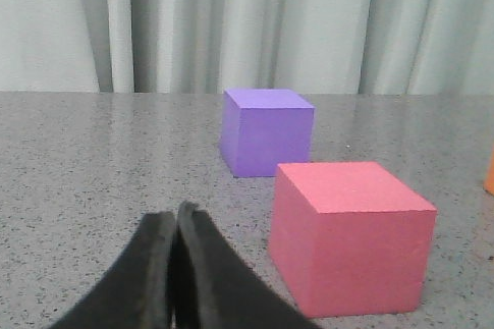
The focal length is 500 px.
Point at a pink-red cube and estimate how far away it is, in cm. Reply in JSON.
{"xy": [352, 231], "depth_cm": 23.6}
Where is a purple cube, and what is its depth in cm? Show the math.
Pixel: (267, 122)
Opposite edges: (222, 132), (311, 132)
Span in pixels = 311 - 222 = 89 px
Real span ≈ 7.6 cm
Depth = focal length × real span / span in pixels = 500 × 7.6 / 89 = 42.7 cm
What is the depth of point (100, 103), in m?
0.600
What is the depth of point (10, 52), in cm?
62.7
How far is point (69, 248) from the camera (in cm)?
30.1
